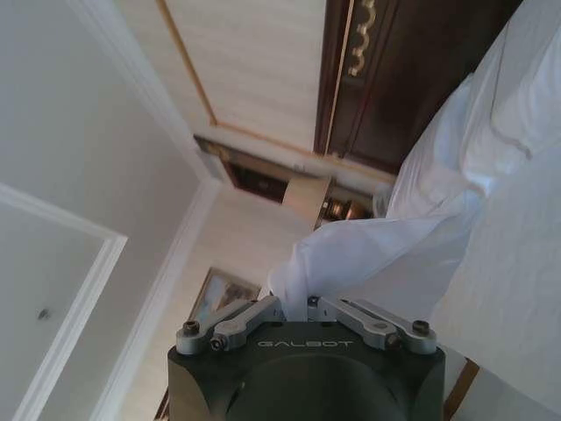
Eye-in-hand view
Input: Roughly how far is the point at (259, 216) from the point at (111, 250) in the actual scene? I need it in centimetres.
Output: 173.4 centimetres
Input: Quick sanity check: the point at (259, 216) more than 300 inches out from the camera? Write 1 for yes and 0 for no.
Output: 0
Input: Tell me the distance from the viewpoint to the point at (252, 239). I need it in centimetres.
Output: 403.0 centimetres
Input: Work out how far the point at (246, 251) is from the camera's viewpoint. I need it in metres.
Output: 4.005 metres
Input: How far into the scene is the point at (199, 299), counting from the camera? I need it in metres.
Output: 3.792 metres
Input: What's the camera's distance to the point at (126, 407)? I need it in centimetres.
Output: 346.5 centimetres
